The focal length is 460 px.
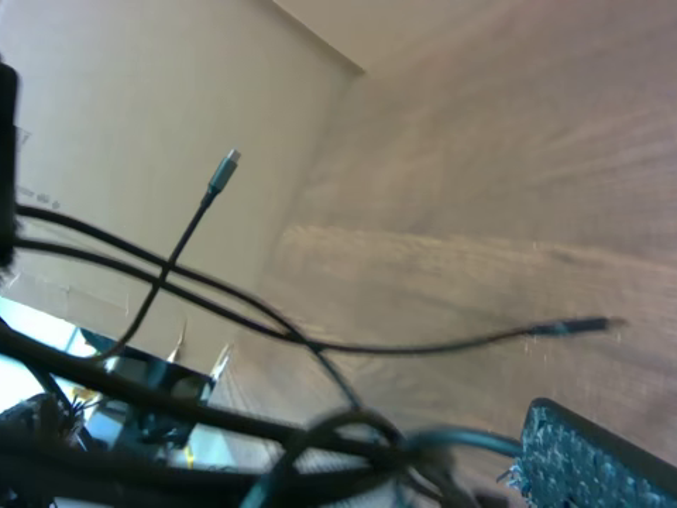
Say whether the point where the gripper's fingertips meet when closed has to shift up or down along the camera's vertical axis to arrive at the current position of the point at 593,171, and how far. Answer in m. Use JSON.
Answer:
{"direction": "up", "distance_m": 0.107}

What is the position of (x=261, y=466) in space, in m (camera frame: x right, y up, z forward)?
(-0.115, -0.316, 0.675)

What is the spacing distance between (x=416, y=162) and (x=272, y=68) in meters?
0.515

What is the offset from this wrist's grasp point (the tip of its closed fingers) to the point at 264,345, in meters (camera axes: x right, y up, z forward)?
(-0.131, -0.134, 0.750)

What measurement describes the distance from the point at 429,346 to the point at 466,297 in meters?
0.065

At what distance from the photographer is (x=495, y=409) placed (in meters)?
0.392

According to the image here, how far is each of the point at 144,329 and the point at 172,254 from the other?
183mm

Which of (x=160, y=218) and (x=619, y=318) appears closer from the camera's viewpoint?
(x=619, y=318)

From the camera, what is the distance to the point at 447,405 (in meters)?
0.434

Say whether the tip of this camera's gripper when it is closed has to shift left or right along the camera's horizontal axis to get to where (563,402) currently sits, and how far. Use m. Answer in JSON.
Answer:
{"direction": "right", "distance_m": 0.172}

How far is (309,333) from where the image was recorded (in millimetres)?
718

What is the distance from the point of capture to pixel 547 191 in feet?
1.478

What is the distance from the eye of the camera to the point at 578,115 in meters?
0.460

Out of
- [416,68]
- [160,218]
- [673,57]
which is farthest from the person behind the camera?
[160,218]

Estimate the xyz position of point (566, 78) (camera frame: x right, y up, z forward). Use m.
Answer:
(0.238, 0.184, 0.497)

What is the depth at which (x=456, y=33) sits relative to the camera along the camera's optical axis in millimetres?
754

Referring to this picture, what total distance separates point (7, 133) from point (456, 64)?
66.8 cm

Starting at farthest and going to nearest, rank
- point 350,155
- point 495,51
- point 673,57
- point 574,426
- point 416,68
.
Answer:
point 350,155, point 416,68, point 495,51, point 673,57, point 574,426

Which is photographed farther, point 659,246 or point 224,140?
point 224,140

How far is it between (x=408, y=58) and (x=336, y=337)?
0.555 meters

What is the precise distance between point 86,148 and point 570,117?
0.864 m

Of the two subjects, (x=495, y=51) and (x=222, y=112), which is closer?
(x=495, y=51)

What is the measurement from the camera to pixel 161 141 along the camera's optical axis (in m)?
0.951

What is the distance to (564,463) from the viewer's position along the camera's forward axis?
0.083 metres

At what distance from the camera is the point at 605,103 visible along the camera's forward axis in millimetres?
440

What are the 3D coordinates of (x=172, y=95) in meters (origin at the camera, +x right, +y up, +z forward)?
(-0.353, 0.337, 0.945)

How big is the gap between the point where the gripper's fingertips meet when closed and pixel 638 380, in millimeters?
306
